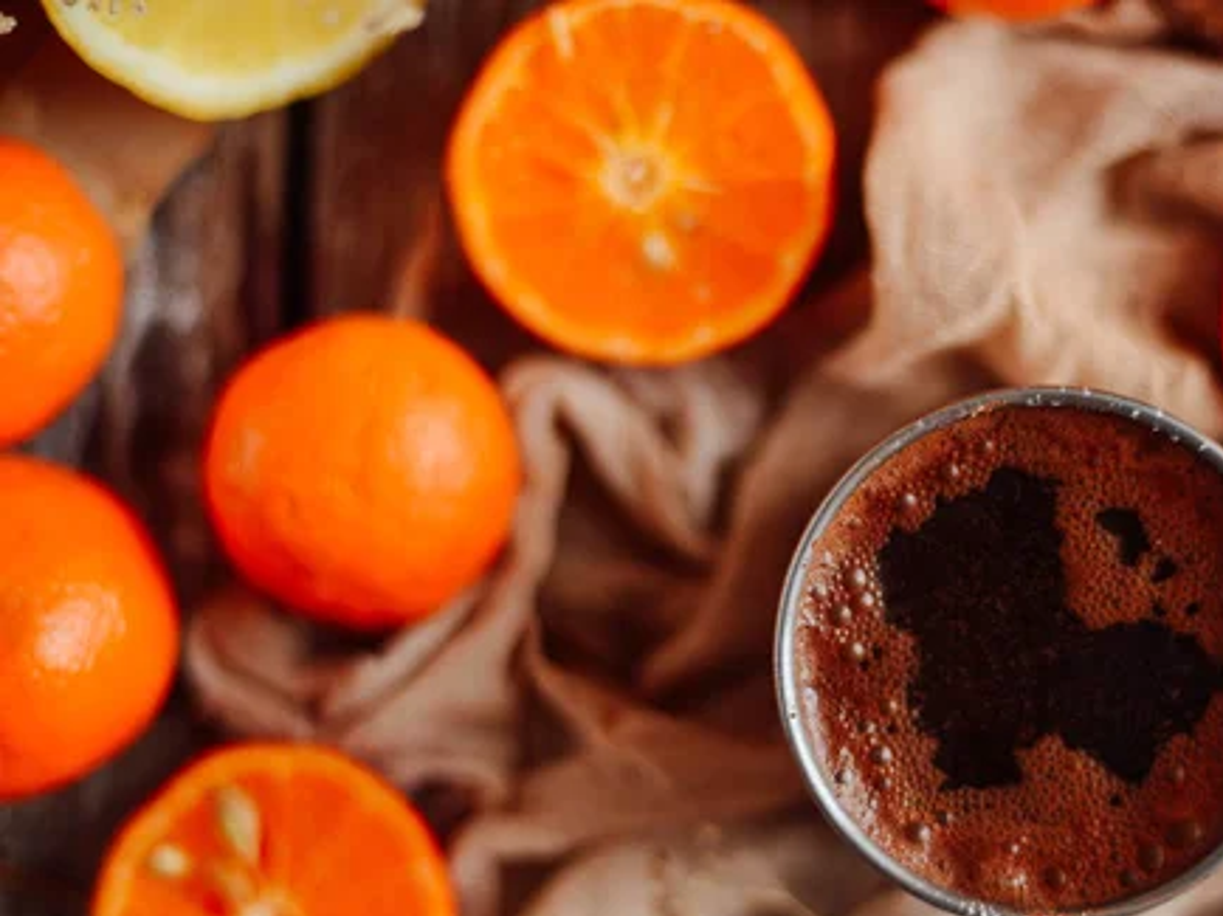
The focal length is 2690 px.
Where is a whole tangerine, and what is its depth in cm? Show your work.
Pixel: (362, 472)
Endpoints: (207, 474), (519, 469)
Span in the image = √((519 - 207)² + (474 - 469)²) = 312 px
Physical span ≈ 5.4 cm
Distance from the camera = focal length × physical span / span in the image = 2690 × 5.4 / 312 = 46.6 cm
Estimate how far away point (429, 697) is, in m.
0.493
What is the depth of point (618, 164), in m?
0.480
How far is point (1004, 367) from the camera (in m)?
0.484
